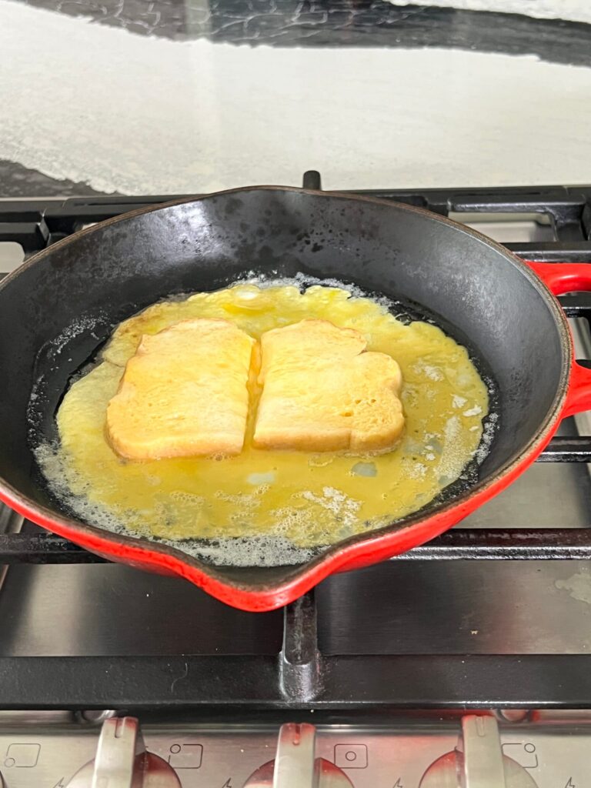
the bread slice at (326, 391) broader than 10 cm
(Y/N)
N.
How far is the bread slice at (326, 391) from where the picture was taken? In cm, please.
59.5 cm.
